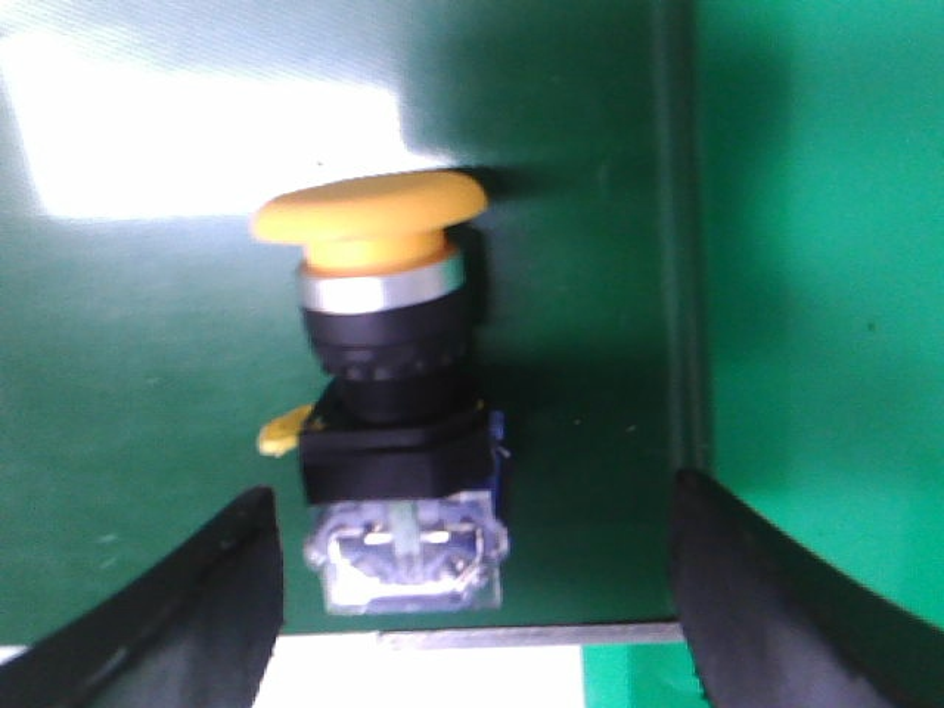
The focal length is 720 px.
To line up with the button near (391, 384), does the gripper go right or left?
A: left B: right
A

What horizontal direction, left or right, takes the button near (391, 384) to the green belt near (798, 221) in this picture?
A: left B: right
B

If we drive the gripper forward 8 centimeters, do the fingertips go past the point where they'd be even with the green belt near (798, 221)?
A: Yes B: No
B

Judging by the image, which way, down or up, should the green belt near (798, 221) go to reach the button near (391, 384)?
A: down B: up
A

camera-relative depth of the green belt near (798, 221) versus the button near (391, 384): farther or closer?
A: closer B: farther
B

